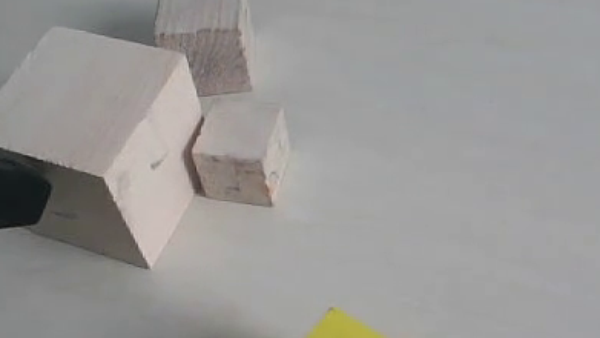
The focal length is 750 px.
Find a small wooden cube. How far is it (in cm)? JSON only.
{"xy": [103, 109], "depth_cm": 35.5}
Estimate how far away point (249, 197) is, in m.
0.41
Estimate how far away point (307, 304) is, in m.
0.37
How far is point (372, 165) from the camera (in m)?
0.41
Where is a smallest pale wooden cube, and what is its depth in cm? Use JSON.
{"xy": [243, 143], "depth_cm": 38.3}
